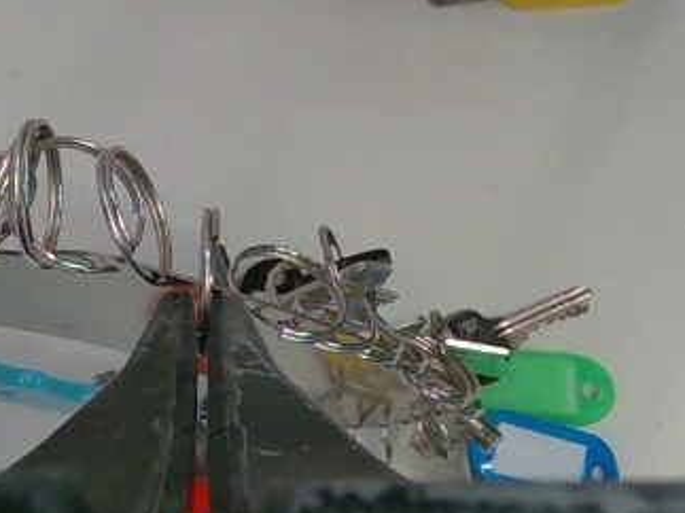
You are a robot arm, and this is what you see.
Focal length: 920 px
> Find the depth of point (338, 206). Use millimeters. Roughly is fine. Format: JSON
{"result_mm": 308}
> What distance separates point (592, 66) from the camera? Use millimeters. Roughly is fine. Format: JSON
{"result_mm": 319}
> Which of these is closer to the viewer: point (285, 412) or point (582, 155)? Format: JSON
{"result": "point (285, 412)"}
